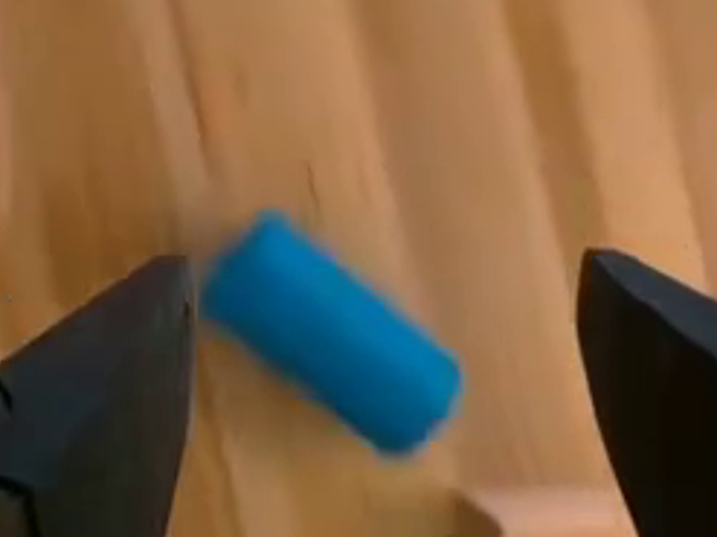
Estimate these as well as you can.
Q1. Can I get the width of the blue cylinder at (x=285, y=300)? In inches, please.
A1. Approximately 1.1 inches.

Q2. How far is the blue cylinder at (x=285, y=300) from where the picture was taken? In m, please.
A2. I'd estimate 0.223 meters.

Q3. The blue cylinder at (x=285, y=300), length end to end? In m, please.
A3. around 0.067 meters

